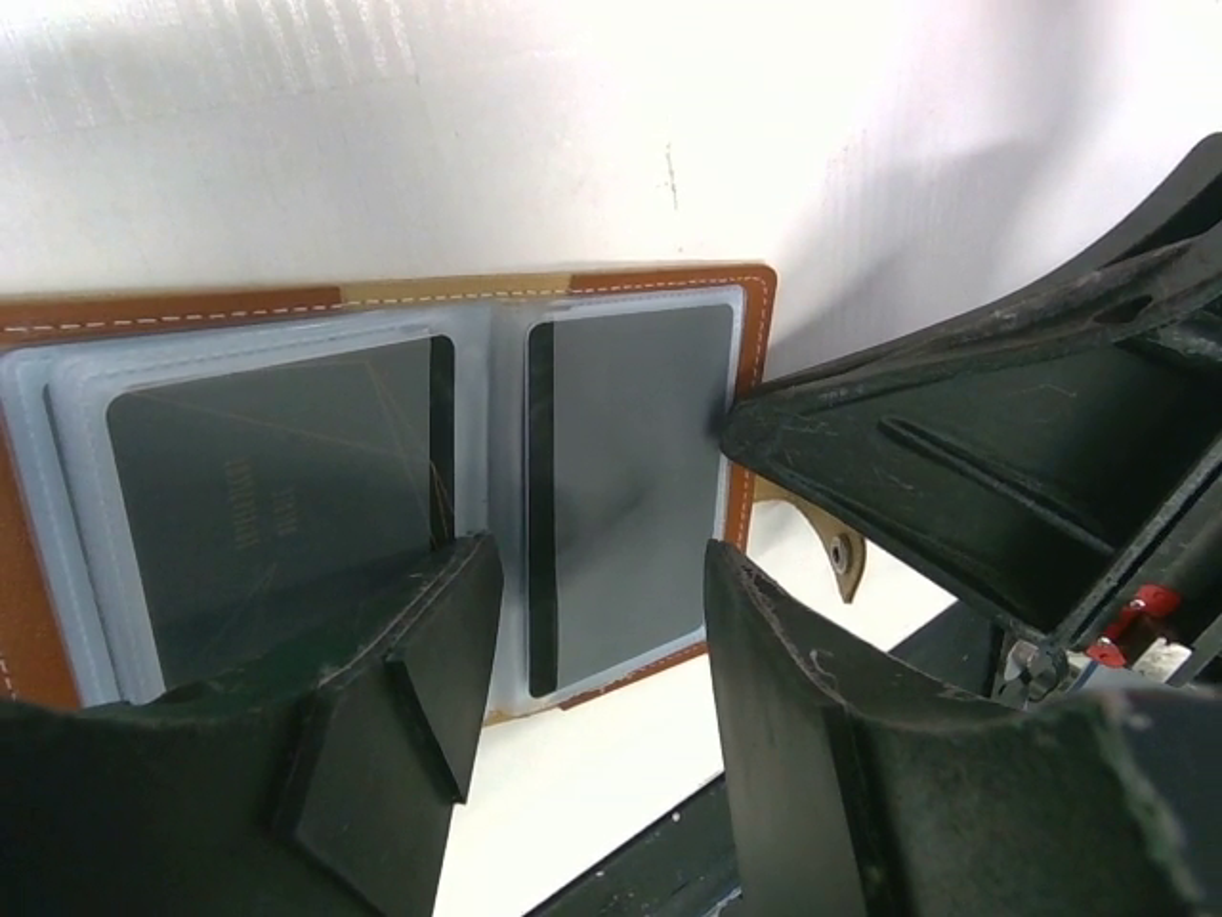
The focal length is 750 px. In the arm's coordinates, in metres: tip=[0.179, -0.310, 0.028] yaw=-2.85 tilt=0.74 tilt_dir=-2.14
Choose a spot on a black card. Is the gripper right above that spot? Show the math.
Black card: pixel (281, 486)
Where the gripper would land: (568, 524)
Gap right in the picture ≈ -0.053 m
Gap up in the picture ≈ 0.022 m
Picture right, in the arm's axes = (cos(yaw), sin(yaw)) = (cos(-2.85), sin(-2.85)) = (-0.958, -0.287)
Picture up, in the arm's axes = (-sin(yaw), cos(yaw)) = (0.287, -0.958)
Move = gap right × picture right + gap up × picture up = -0.053 × (-0.958, -0.287) + 0.022 × (0.287, -0.958) = (0.057, -0.006) m
New position = tip + move = (0.179, -0.310) + (0.057, -0.006) = (0.236, -0.316) m
Distance to move = √(0.057² + (-0.006)²) = 0.057 m
Lined up (within 0.02 m)? 0.057 ≥ 0.02, so no
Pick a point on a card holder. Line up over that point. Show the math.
Card holder: pixel (226, 482)
Where the gripper would land: (568, 524)
Gap right in the picture ≈ -0.061 m
Gap up in the picture ≈ 0.026 m
Picture right, in the arm's axes = (cos(yaw), sin(yaw)) = (cos(-2.85), sin(-2.85)) = (-0.958, -0.287)
Picture up, in the arm's axes = (-sin(yaw), cos(yaw)) = (0.287, -0.958)
Move = gap right × picture right + gap up × picture up = -0.061 × (-0.958, -0.287) + 0.026 × (0.287, -0.958) = (0.066, -0.007) m
New position = tip + move = (0.179, -0.310) + (0.066, -0.007) = (0.245, -0.317) m
Distance to move = √(0.066² + (-0.007)²) = 0.066 m
Already lined up (within 0.02 m)? 0.066 ≥ 0.02, so no
